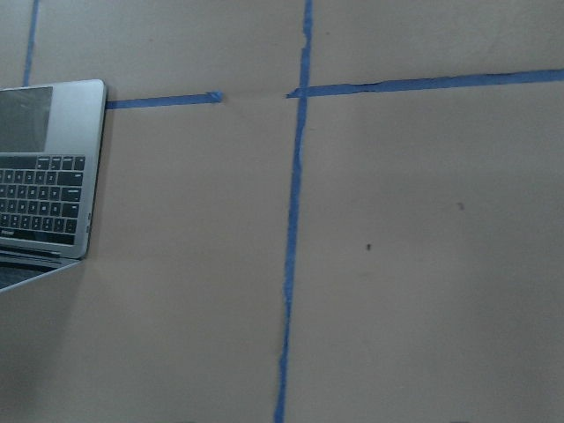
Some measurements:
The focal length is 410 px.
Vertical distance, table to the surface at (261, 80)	0 millimeters
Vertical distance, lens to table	361 millimeters
